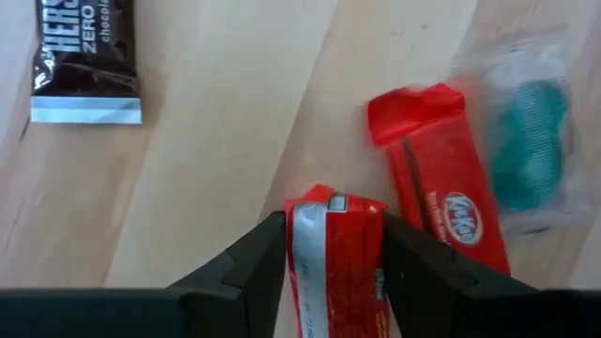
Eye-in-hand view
Find the gripper displacement, left-right and up-down in the camera view, that aligns it with the teal sweet seen at (531, 145). Measure in centimeters. -> 6.7 cm right, then 2.9 cm up
What movement along the gripper's own three axes takes its tips to the brown bar seen at (84, 56), in centimeters? -> 7.6 cm left, then 5.7 cm up, then 0.0 cm back
What depth would a depth sensor at the camera report for the teal sweet seen at (531, 145), in centimeters? -> 10.2 cm
How far does the camera sit from the red candy seen at (334, 249), in centimeters? -> 9.0 cm
The wrapper seen at (310, 234), left or right of the fingertips, and how much, in centimeters? -> 0.8 cm left
